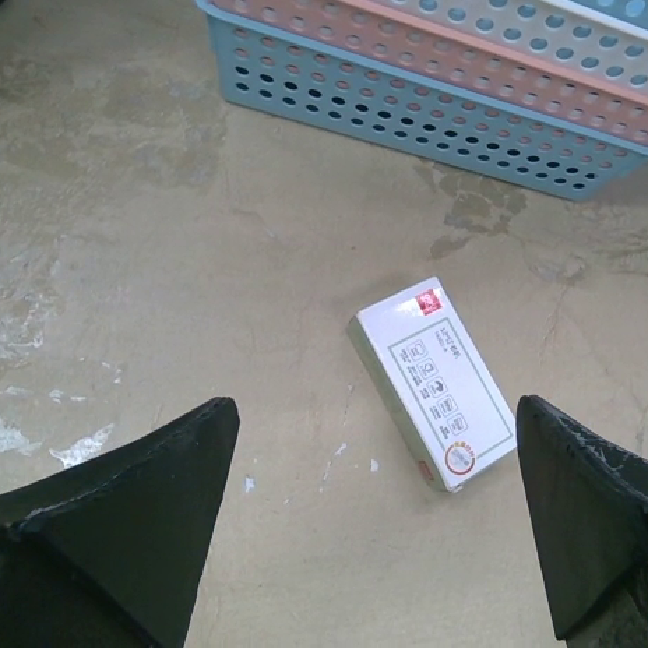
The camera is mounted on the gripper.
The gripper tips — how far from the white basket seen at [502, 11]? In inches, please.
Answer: The separation between the fingertips and the white basket seen at [502, 11] measures 8.2 inches.
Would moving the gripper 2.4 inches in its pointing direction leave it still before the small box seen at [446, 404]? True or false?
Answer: true
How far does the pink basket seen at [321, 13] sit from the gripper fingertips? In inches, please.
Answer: The pink basket seen at [321, 13] is located 8.6 inches from the end effector's fingertips.
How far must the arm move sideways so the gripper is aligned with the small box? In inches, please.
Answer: With respect to the gripper tips, the lateral displacement of the small box is 1.2 inches right.
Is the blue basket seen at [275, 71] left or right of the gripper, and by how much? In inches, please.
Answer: The lateral offset of the blue basket seen at [275, 71] from the gripper fingertips is 2.6 inches left.
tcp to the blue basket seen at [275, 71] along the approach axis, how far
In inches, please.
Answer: The blue basket seen at [275, 71] lies ahead of the gripper tips, along the gripper axis, by 9.4 inches.
